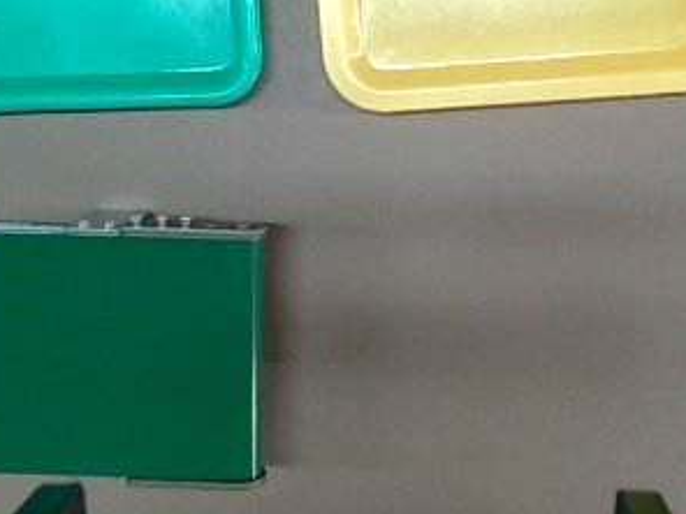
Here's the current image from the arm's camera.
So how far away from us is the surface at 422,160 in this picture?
About 572 mm.

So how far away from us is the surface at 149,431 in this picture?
About 557 mm.

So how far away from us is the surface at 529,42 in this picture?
About 552 mm.

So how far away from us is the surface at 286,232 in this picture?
About 591 mm.

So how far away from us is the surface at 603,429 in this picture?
About 603 mm.

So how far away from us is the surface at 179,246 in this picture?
About 530 mm.

